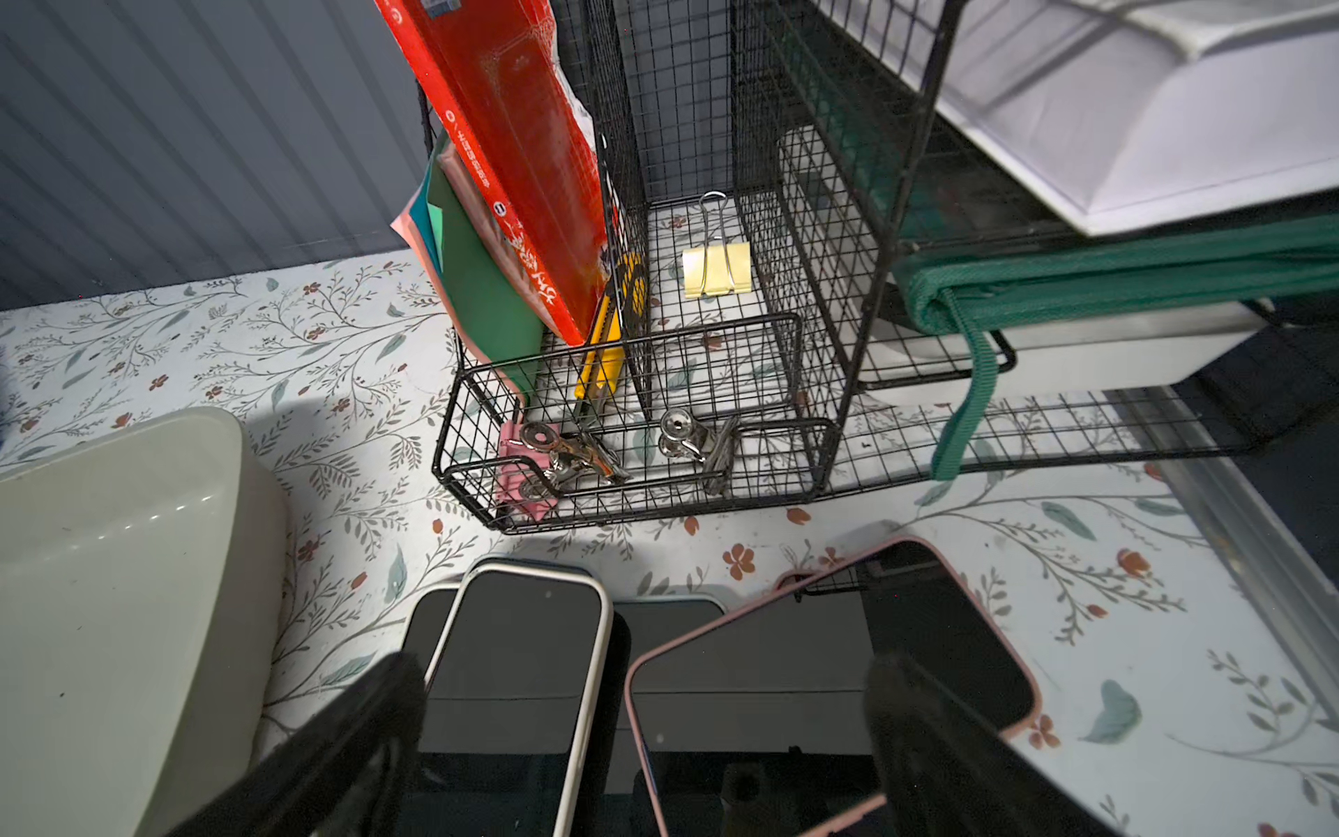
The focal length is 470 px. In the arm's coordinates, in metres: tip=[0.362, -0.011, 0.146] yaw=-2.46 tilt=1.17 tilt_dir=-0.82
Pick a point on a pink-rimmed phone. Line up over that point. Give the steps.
Pink-rimmed phone: pixel (761, 695)
Spot straight below the gripper: (700, 758)
Error right in the image ≈ 0.028 m
Error up in the image ≈ 0.021 m
Image right, in the arm's axes = (cos(yaw), sin(yaw)) = (cos(-2.46), sin(-2.46)) = (-0.777, -0.630)
Image up, in the arm's axes = (-sin(yaw), cos(yaw)) = (0.630, -0.777)
Move = error right × image right + error up × image up = 0.028 × (-0.777, -0.630) + 0.021 × (0.630, -0.777) = (-0.009, -0.034) m
Target = tip + move = (0.362, -0.011) + (-0.009, -0.034) = (0.353, -0.045) m
Length of the move = √((-0.009)² + (-0.034)²) = 0.035 m
Lined up before moving (within 0.02 m)? 0.035 ≥ 0.02, so no
